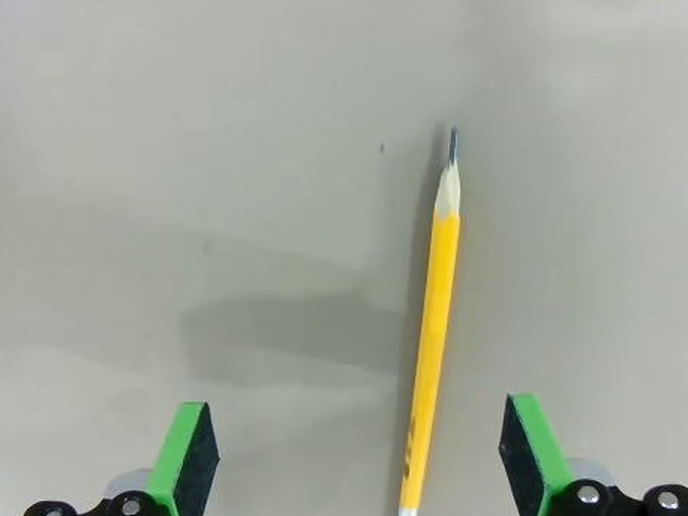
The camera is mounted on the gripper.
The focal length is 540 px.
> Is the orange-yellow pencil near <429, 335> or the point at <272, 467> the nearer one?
the orange-yellow pencil near <429, 335>
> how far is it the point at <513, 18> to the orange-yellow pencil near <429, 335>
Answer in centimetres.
9.6 cm
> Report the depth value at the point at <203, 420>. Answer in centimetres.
13.0 cm
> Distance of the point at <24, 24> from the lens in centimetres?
13.6 cm
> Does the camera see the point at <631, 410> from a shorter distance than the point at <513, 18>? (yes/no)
no
